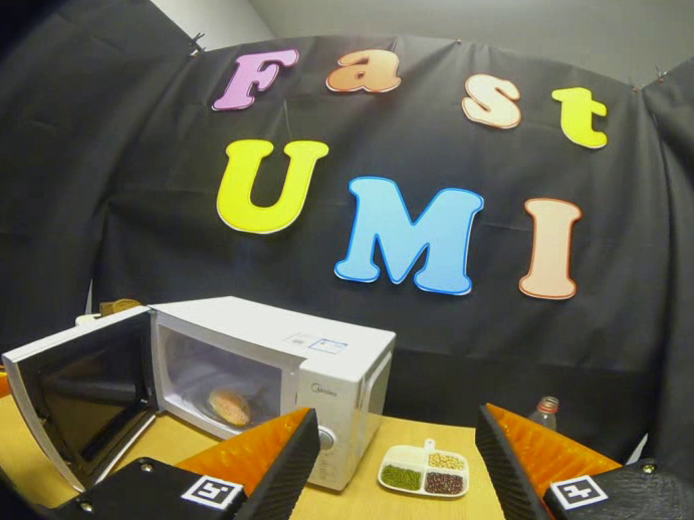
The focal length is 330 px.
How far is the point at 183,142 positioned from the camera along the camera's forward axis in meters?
0.955

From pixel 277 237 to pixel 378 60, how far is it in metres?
0.708

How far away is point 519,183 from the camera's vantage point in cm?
70.9

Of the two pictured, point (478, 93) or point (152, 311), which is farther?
point (478, 93)

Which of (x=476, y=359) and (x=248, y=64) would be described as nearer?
(x=476, y=359)

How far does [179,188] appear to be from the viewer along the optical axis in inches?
36.85

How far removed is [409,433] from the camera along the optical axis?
59.0 cm

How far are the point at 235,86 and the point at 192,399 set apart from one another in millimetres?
1081

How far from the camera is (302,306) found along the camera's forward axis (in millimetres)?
832

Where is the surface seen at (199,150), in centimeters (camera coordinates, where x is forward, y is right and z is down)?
(93.6, -50.3, -41.4)

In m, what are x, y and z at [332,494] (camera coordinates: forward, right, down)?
(0.361, -0.040, 0.394)

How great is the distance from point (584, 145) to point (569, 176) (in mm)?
140

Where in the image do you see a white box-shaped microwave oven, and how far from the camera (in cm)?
(297, 366), 39.7 cm

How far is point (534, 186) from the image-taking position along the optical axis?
69.6 centimetres

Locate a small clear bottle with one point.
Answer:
[546, 409]

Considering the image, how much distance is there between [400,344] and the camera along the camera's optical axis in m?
0.762

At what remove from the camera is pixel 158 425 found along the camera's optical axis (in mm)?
438

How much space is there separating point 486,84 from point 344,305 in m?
0.836

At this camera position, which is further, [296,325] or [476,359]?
[476,359]
